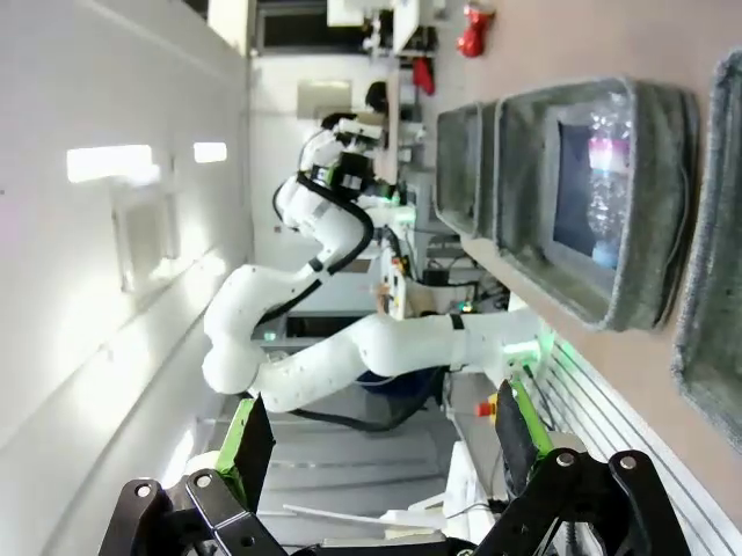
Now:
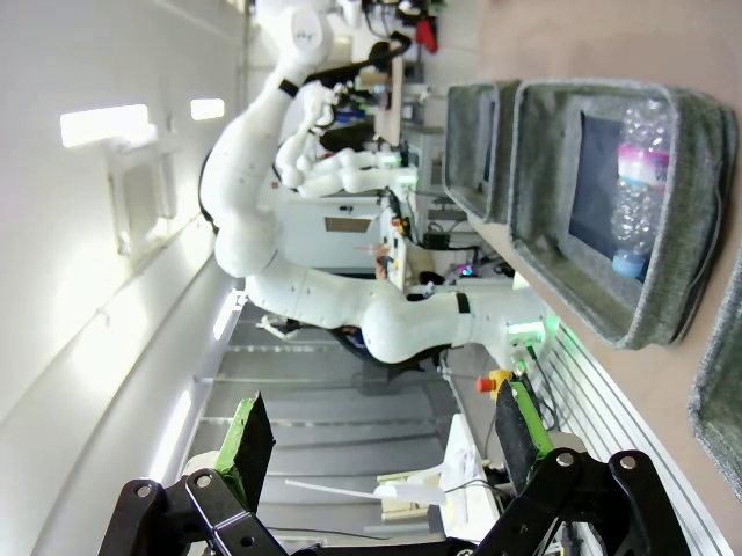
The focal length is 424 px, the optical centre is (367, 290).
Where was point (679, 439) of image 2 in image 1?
[682, 441]
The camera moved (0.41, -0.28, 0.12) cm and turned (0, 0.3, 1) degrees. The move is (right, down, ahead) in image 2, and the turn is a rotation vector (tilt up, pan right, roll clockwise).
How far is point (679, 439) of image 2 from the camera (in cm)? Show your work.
In image 1: (682, 441)
Lens distortion: too large to triangulate
Depth by eye ≈ 29.7 cm
